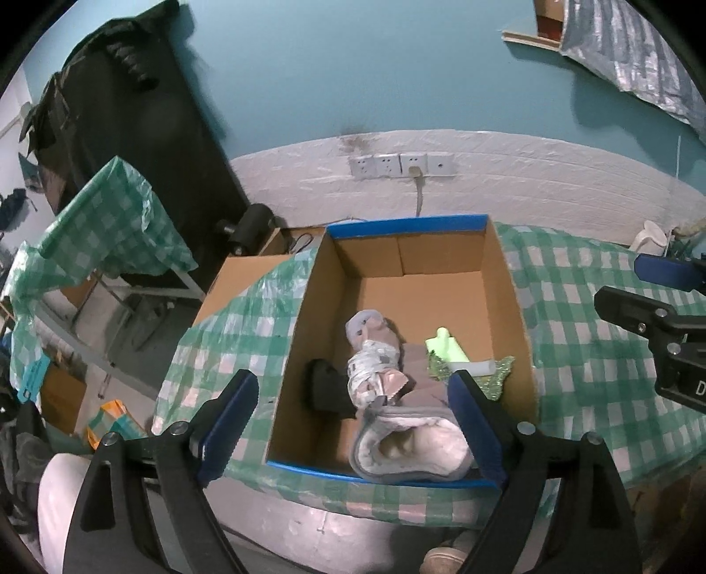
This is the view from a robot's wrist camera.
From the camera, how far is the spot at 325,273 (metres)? about 0.357 metres
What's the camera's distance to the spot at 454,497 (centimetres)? about 21.7 centimetres
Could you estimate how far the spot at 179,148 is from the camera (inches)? about 26.4 inches
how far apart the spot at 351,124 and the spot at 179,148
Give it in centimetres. about 57.9 centimetres
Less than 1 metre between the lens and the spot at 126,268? yes
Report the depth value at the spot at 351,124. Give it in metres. about 0.708 metres
